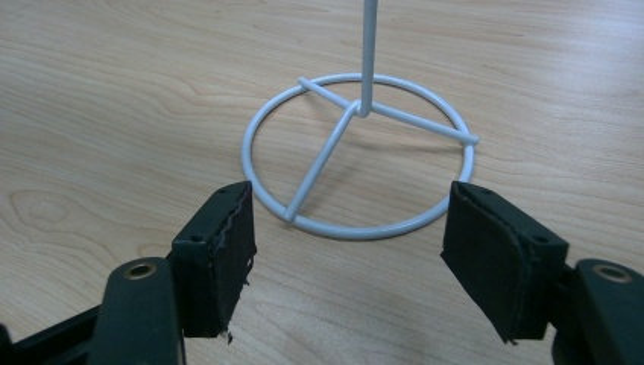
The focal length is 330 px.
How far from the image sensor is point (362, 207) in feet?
0.559

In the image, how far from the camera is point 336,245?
0.157 meters

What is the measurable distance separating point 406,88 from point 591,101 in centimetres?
11.9

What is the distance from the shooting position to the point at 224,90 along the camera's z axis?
246mm

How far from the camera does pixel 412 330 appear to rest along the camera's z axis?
0.430ft

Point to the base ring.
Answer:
(365, 152)

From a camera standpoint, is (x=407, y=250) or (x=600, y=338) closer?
(x=600, y=338)

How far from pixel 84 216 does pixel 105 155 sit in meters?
0.047

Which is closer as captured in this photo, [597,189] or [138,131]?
[597,189]

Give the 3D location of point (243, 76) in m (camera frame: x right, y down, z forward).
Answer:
(-0.060, -0.082, 0.256)

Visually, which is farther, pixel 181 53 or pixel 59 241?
pixel 181 53

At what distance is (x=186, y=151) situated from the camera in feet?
0.674

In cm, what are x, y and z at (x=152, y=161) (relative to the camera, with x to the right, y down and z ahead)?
(-10.3, -1.2, 20.1)

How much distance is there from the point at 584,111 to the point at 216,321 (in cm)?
24.5

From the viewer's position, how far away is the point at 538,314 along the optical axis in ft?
0.229

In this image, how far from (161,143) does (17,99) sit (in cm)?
14.5

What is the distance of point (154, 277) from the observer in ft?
0.207

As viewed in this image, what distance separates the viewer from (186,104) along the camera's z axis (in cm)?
23.7
